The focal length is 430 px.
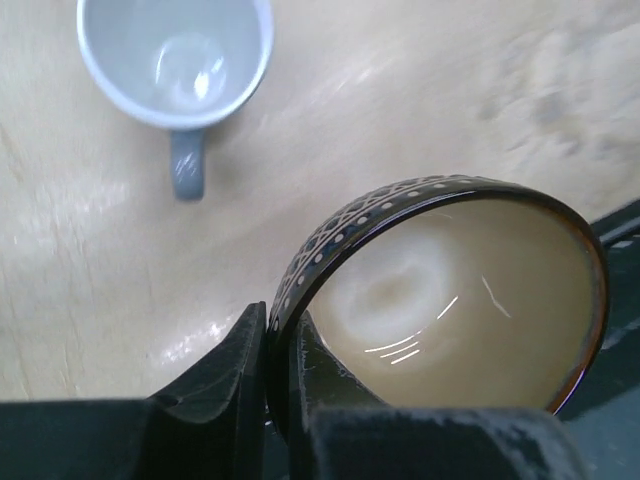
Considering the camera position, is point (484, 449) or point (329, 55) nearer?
point (484, 449)

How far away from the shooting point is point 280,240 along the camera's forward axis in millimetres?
267

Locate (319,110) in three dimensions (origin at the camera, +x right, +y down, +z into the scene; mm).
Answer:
(-1, -78, 259)

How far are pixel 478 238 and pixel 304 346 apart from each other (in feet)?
0.273

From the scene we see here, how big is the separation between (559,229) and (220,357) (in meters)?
0.105

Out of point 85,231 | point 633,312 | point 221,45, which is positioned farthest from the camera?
point 633,312

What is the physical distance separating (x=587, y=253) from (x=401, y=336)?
0.072 meters

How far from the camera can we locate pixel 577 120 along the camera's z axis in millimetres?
300

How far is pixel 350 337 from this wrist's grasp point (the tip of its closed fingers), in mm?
35

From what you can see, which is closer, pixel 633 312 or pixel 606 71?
pixel 606 71

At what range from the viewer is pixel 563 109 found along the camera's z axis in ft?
0.971

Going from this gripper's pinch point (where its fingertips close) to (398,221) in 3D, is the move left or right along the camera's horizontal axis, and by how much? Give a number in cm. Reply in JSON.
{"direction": "right", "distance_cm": 3.3}

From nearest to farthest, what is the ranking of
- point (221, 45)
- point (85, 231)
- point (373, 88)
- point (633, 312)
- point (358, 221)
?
1. point (358, 221)
2. point (221, 45)
3. point (85, 231)
4. point (373, 88)
5. point (633, 312)

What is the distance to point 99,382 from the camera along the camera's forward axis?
255mm

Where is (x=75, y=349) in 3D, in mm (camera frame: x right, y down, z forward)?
(-145, 65, 249)

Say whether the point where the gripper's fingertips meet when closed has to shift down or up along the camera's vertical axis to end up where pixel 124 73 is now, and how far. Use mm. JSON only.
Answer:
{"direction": "up", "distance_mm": 90}

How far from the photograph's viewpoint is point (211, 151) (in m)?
0.249

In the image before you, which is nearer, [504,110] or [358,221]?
[358,221]

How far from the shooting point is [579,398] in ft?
1.077

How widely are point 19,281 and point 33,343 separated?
3.8cm

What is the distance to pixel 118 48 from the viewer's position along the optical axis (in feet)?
0.543

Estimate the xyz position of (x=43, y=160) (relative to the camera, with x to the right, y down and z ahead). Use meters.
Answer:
(-0.151, -0.043, 0.229)

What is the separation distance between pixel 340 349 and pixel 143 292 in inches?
5.61

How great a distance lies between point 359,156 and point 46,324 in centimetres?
21.1

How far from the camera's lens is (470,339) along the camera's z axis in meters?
0.169

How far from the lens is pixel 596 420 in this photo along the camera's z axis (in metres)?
0.336

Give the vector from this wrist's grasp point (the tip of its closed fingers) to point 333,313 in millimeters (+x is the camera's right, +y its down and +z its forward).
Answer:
(18, 3, 17)
